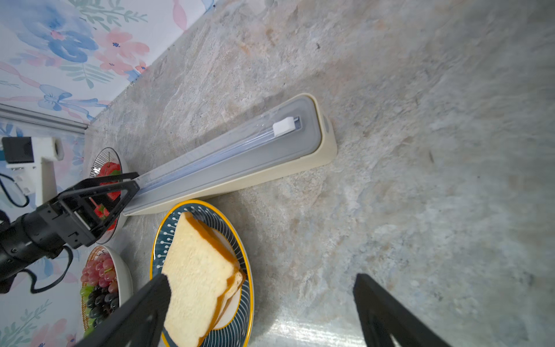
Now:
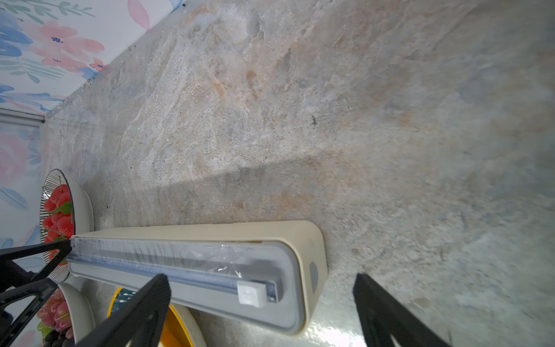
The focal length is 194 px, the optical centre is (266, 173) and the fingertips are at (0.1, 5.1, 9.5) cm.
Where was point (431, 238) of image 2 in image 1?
[408, 93]
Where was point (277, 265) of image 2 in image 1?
[300, 109]
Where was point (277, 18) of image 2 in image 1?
out of view
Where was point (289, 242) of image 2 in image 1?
[307, 96]
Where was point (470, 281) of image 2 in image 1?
[438, 111]
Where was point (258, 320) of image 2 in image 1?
[288, 154]
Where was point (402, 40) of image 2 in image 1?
out of view
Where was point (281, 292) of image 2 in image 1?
[304, 124]
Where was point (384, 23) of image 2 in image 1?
out of view
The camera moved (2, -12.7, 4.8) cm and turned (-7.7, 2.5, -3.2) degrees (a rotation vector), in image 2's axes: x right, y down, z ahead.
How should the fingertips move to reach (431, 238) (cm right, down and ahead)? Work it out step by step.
Match in image 1: (408, 93)
Lens distortion: small, but non-square pixels can throw off triangulation
Depth by eye ≈ 13.0 cm
Right of the camera ≈ 11.1 cm
Down from the camera ≈ 4.1 cm
From the fingertips = (right, down, depth) − fingertips = (11.1, 4.1, 13.0) − (0.1, 5.1, 9.5) = (11.0, -1.0, 3.5) cm
Is that point where the fingertips would close? no
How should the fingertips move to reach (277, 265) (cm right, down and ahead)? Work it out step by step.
Match in image 1: (300, 109)
Lens distortion: small
Without the rotation = (300, 109) rotated by (7.7, -2.5, 3.2) degrees = (297, 81)
Shift in y = 81 − 265 = -184 px
Pixels from centre = 81 − 173 = -92 px
Depth = (focal length × move down − pixels from centre × move ahead) / shift = (194 × (-12.7) − (-92) × 4.8) / (-184) = (-2463.8 − (-441.6)) / (-184) = -2022.2 / (-184) = 11.0 cm
Right of the camera ≈ 0.6 cm
Down from the camera ≈ 4.9 cm
From the fingertips = (right, down, depth) − fingertips = (0.6, 4.9, 11.0) − (0.1, 5.1, 9.5) = (0.5, -0.2, 1.5) cm
Is that point where the fingertips would close? maybe
